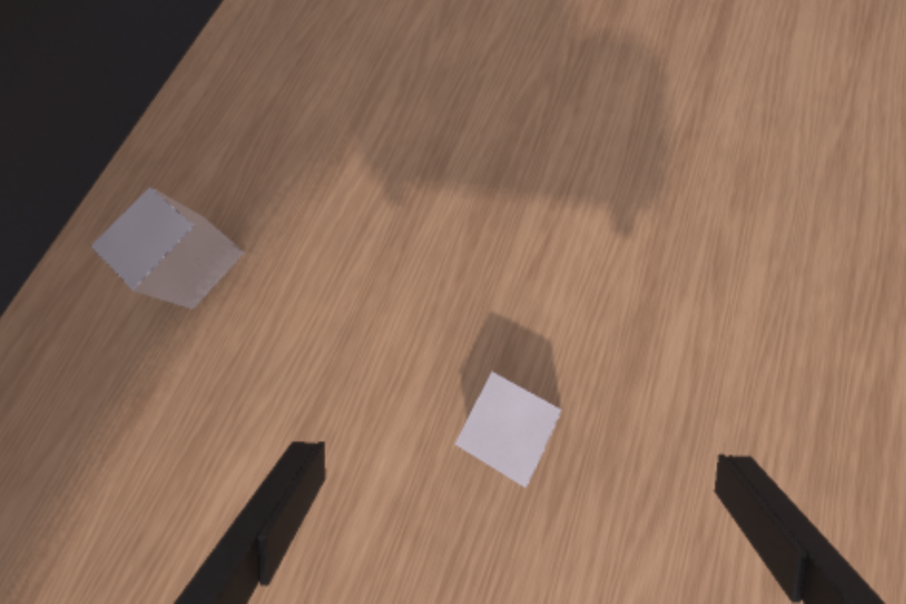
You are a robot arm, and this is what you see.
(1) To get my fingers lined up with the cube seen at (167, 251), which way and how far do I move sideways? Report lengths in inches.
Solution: left by 8
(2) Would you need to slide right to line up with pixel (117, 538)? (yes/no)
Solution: no
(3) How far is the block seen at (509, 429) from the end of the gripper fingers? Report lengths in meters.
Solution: 0.09
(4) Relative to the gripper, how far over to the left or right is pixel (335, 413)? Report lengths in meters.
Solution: left by 0.10
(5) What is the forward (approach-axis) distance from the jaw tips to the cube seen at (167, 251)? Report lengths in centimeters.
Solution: 14
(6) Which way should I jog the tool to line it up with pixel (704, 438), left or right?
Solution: right
